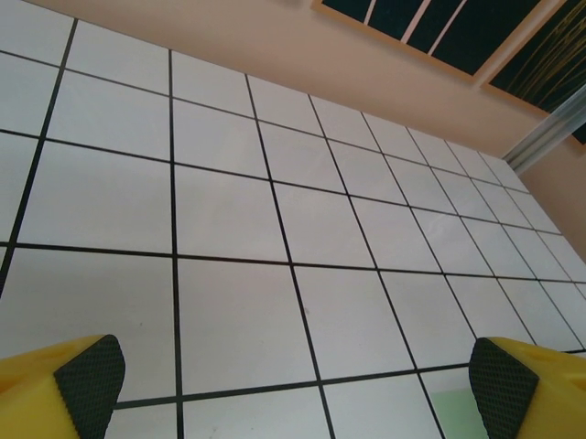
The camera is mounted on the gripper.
Query: Is point (567, 23) nearer to the camera than point (83, 66), or the other way round?
Result: Point (83, 66)
Query: Is point (341, 305) nearer to the camera than point (232, 368), or the other way round?
Result: Point (232, 368)
Query: Is point (444, 116) nearer to the camera than point (252, 336), or the other way round?
Result: Point (252, 336)
Query: depth from camera for point (263, 334)
Measure in cm.
Result: 26.4 centimeters
